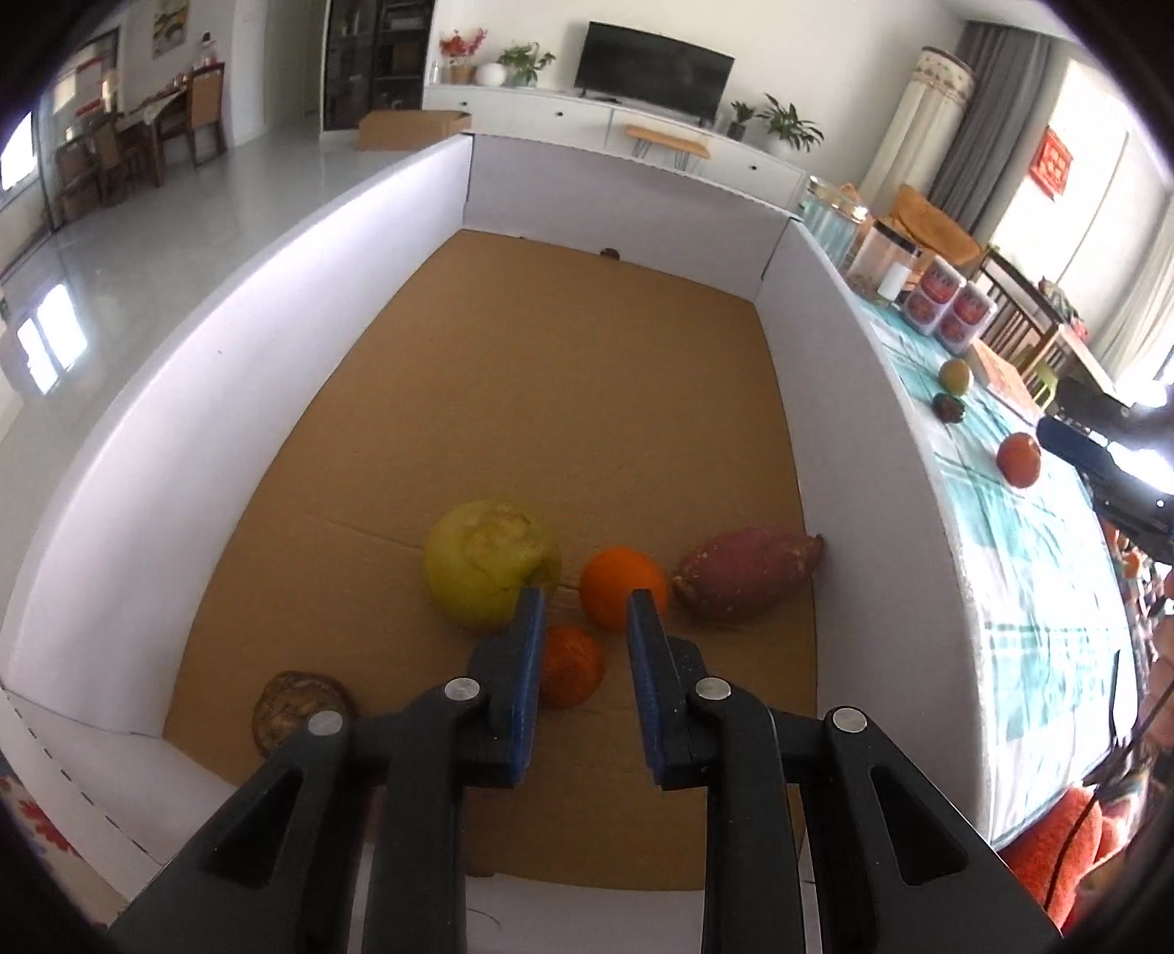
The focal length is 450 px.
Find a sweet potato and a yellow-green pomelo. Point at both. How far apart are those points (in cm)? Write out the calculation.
Sweet potato: pixel (745, 572), depth ≈ 17.1 cm
Yellow-green pomelo: pixel (487, 561), depth ≈ 14.3 cm
Difference in the image plane ≈ 9.6 cm
Depth difference = 17.1 - 14.3 = 2.8 cm
Total distance = sqrt(difference in the image plane^2 + depth difference^2) = sqrt(9.6^2 + 2.8^2) = 10.0 cm
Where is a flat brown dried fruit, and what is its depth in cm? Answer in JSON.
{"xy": [298, 707], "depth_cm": 11.9}
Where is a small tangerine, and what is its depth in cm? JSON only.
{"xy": [571, 665], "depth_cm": 14.3}
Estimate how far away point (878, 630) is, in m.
0.15
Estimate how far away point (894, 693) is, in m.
0.13
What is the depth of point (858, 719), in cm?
6.6
